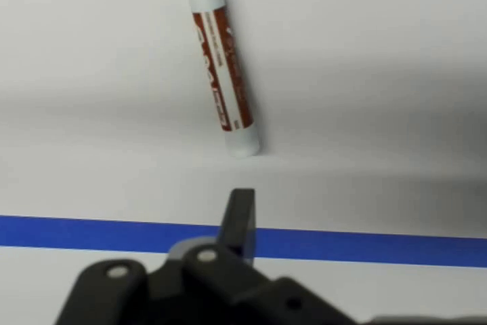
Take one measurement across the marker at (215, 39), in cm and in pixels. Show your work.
Real size ≈ 1.7 cm
Edge pixels: (200, 43), (232, 35)
Size in pixels = √((232 − 200)² + (43 − 35)²) = 33 px
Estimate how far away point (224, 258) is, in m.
0.12
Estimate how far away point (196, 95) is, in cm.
27.3
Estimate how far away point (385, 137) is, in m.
0.29
